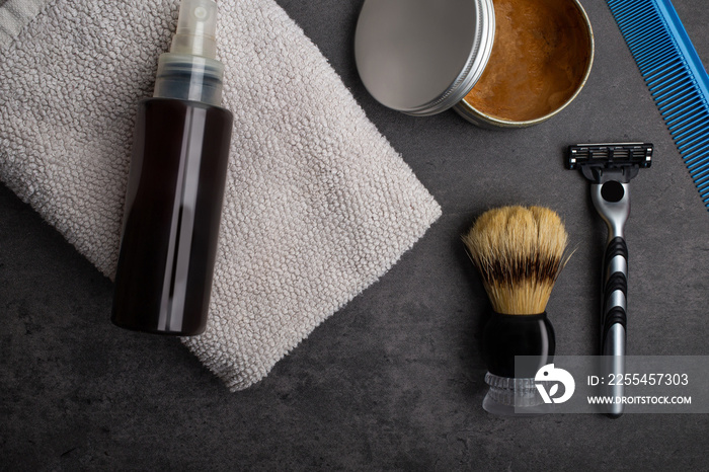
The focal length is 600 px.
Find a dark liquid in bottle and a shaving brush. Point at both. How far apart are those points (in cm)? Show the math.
Dark liquid in bottle: pixel (172, 216), depth ≈ 24.2 cm
Shaving brush: pixel (518, 299), depth ≈ 29.6 cm
Offset across the image ≈ 15.8 cm
Depth offset = 29.6 - 24.2 = 5.4 cm
Distance = √(offset across the image² + depth offset²) = √(15.8² + 5.4²) = 16.7 cm
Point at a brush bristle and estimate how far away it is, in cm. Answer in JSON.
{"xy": [518, 256], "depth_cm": 29.2}
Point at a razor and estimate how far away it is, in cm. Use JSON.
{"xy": [615, 266], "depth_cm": 31.4}
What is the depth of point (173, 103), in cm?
23.9
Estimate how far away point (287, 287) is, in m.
0.295
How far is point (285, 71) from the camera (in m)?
0.280
